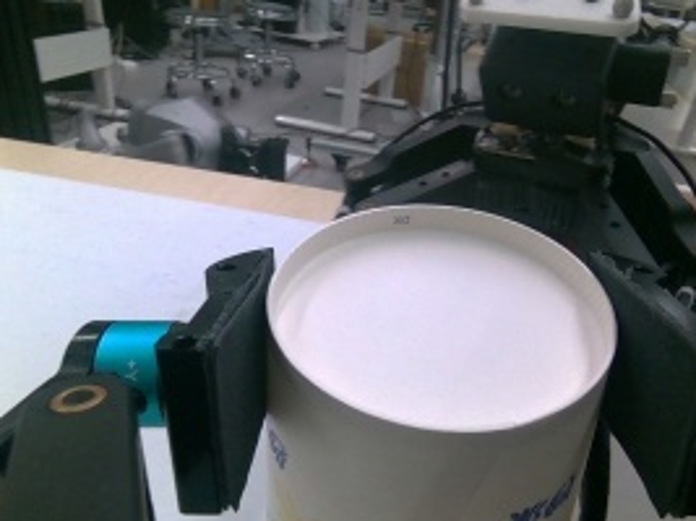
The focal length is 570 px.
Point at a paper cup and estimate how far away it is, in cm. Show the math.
Position in the image: (441, 313)
Endpoints: (270, 400), (596, 407)
Apparent span = sqrt((596 - 270)**2 + (407 - 400)**2) = 326 px
True span ~ 4.8 cm
Distance = focal length * true span / apparent span = 570 * 4.8 / 326 = 8.4 cm
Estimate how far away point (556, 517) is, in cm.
8.9
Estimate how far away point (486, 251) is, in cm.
10.3
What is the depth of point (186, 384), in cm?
7.2
